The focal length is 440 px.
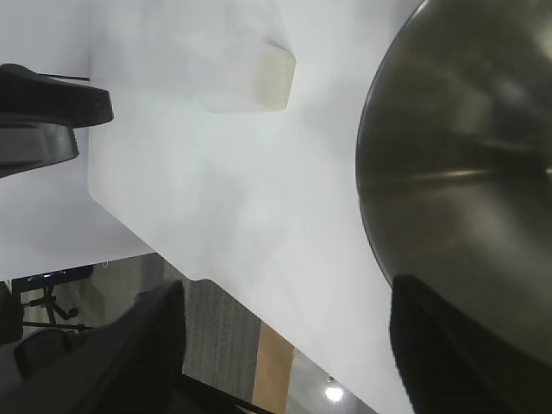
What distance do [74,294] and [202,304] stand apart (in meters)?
1.528

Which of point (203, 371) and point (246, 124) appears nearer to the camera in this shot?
point (246, 124)

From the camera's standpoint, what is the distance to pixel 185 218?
50.2cm

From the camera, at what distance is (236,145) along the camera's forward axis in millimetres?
441

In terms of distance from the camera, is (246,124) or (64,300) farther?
(64,300)

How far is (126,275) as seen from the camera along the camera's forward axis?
7.865 ft

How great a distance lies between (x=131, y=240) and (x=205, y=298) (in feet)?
3.190

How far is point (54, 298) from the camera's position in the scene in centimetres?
309.2

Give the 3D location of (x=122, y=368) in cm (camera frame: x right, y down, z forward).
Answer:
(-2.8, 3.1, 7.9)

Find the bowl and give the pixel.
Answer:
(466, 172)

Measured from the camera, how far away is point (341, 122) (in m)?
0.349

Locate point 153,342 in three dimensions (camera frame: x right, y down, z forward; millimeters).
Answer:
(-27, 31, 96)

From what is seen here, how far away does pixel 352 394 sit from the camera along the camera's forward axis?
343 millimetres

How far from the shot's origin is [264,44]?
1.304ft

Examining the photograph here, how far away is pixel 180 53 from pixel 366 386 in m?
0.399

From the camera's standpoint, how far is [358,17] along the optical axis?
13.10 inches

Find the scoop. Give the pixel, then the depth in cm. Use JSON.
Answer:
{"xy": [251, 78], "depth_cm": 38.2}

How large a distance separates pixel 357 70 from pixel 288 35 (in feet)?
0.283

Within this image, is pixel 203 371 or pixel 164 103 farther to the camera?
pixel 203 371
